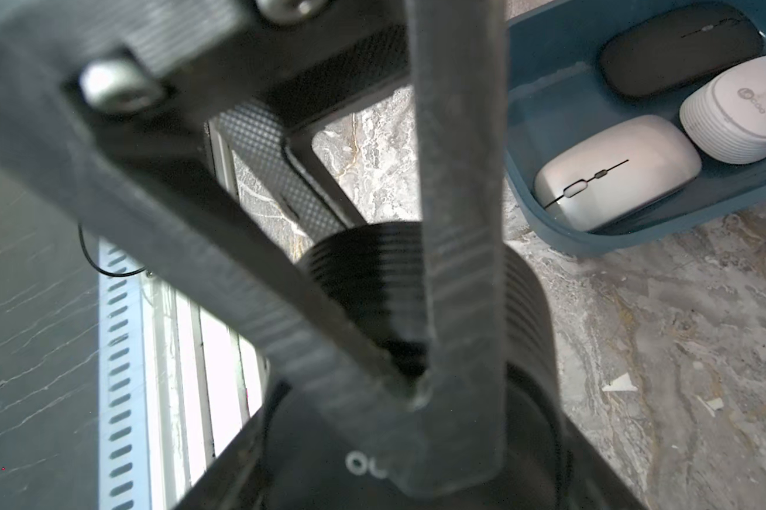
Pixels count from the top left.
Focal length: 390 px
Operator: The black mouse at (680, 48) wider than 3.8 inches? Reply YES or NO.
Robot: NO
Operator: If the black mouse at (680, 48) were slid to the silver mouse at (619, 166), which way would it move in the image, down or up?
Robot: down
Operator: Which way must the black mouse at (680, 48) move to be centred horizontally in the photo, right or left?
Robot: left
